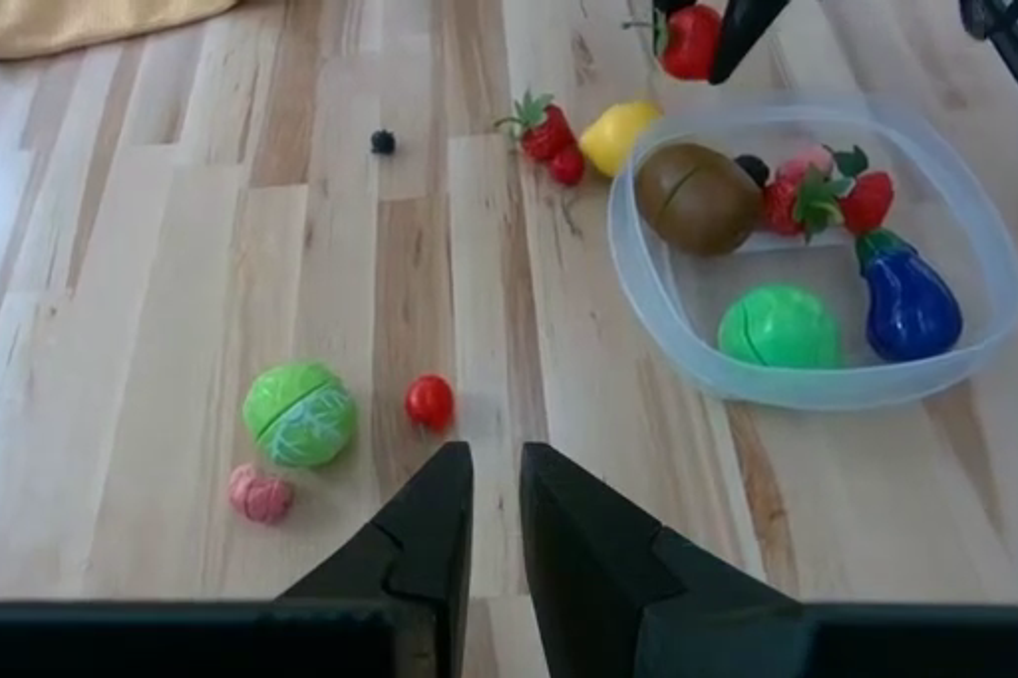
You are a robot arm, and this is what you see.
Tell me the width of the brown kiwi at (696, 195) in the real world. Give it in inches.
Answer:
Approximately 2.8in.
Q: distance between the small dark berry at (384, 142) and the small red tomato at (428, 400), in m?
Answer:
Approximately 0.179m.
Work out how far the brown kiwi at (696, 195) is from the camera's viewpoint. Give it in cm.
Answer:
Approximately 33.2cm.
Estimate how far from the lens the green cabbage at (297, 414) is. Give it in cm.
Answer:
Approximately 29.1cm.
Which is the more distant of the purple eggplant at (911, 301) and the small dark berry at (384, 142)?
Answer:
The small dark berry.
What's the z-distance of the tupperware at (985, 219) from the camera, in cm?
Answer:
Approximately 35.1cm.
